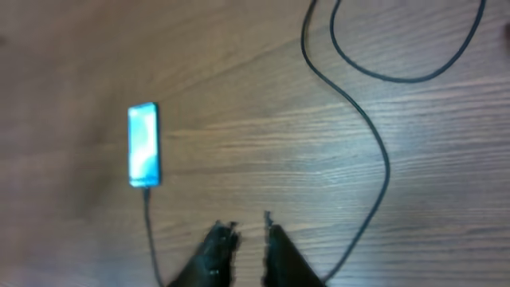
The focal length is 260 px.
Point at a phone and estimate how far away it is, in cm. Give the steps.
Pixel: (142, 112)
Edges: (142, 104), (145, 187)
Size in pixels = √((145 - 142)² + (187 - 104)²) = 83 px
Real size ≈ 16.1 cm
Depth = focal length × real size / size in pixels = 260 × 16.1 / 83 = 50.4 cm
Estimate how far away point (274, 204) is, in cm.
38.6
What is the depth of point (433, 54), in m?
0.315
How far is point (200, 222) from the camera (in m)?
0.440
